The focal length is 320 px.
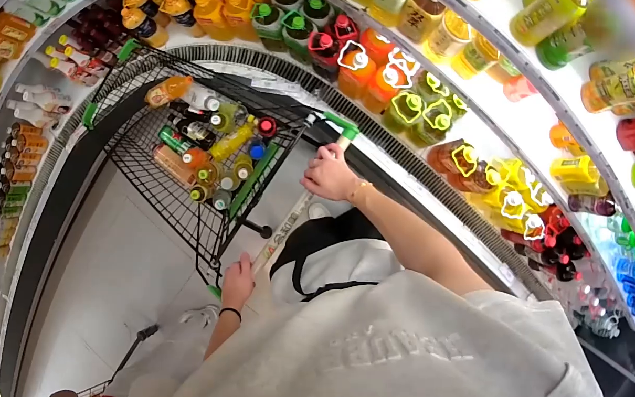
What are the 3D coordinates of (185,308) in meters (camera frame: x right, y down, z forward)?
(-0.766, 0.646, 1.706)

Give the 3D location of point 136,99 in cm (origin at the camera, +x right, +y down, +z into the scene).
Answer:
(-83.3, -46.0, 127.6)

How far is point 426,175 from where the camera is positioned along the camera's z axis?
117.6cm

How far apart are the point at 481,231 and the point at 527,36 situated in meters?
0.906

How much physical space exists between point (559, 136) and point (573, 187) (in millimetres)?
150

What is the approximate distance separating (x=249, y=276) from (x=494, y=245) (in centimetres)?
99.5

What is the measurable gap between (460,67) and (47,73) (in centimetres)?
186.3

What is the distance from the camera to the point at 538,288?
116.8 cm

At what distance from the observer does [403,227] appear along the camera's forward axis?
496 millimetres

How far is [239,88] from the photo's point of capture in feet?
3.260

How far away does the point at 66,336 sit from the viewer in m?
1.738

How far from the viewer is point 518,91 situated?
703 millimetres

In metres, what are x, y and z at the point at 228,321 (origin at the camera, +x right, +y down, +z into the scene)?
(-0.181, 0.253, 0.612)

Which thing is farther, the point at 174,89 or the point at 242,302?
the point at 174,89

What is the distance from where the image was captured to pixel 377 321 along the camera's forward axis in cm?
32.9

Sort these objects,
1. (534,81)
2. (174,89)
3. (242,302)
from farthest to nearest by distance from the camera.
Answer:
(174,89) → (242,302) → (534,81)

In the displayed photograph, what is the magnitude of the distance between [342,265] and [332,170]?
0.665 ft

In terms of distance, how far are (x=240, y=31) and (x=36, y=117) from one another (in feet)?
3.355

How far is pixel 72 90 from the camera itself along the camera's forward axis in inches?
46.99

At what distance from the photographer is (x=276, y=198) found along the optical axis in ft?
5.291

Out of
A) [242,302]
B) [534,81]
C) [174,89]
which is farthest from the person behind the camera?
[174,89]
